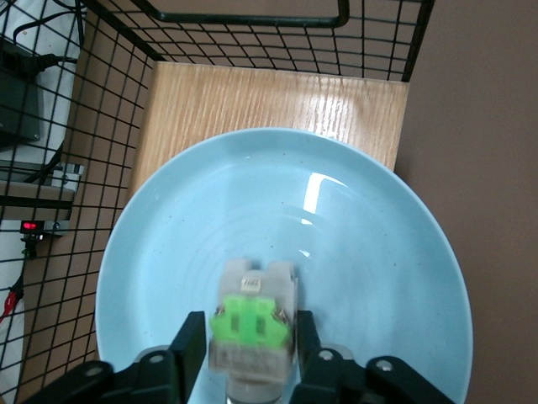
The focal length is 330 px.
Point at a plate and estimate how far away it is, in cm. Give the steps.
Position in the image: (262, 195)
Edge pixels: (109, 241), (461, 273)
Apparent size = √((461 − 109)² + (273 − 241)²) = 353 px
True size ≈ 17.5 cm
Distance from the camera = focal length × true size ÷ apparent size = 330 × 17.5 ÷ 353 = 16.4 cm
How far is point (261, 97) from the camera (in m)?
0.186
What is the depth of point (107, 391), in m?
0.105
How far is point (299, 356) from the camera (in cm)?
13.1
